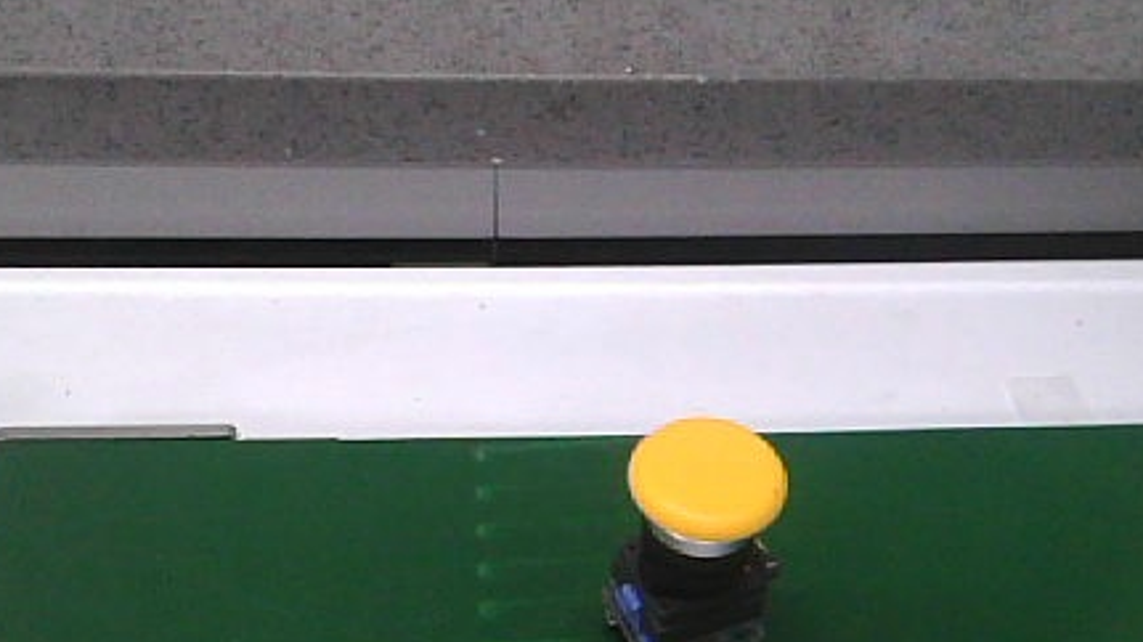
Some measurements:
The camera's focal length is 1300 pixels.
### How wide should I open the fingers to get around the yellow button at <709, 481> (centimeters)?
The yellow button at <709, 481>: about 3.8 cm.

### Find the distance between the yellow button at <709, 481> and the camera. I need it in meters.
Somewhere near 0.315 m.

